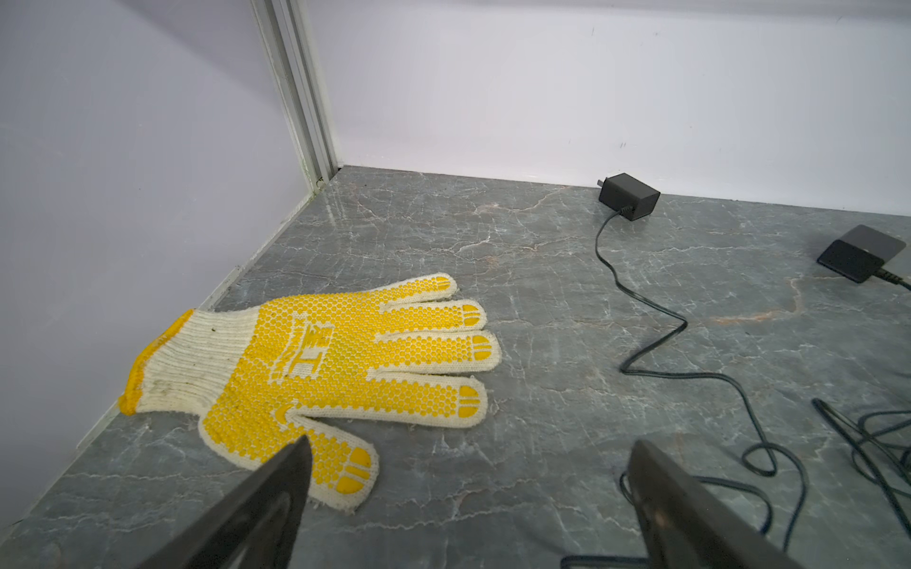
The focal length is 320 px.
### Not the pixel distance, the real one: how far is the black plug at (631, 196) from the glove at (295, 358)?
The black plug at (631, 196) and the glove at (295, 358) are 34.4 centimetres apart.

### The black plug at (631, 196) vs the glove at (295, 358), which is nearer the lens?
Checking the black plug at (631, 196) against the glove at (295, 358), the one with less depth is the glove.

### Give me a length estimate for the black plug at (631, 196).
Along its longest axis, the black plug at (631, 196) measures 6.4 centimetres.

